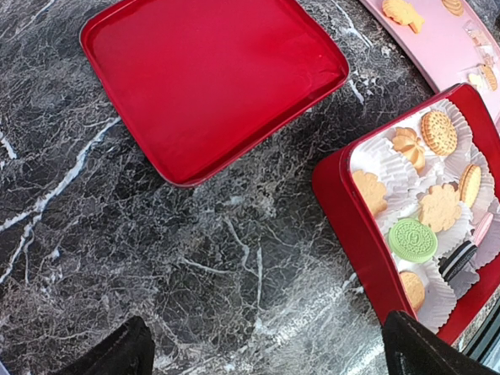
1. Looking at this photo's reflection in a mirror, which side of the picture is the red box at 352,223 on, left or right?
left
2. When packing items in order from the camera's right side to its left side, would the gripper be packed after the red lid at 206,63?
no
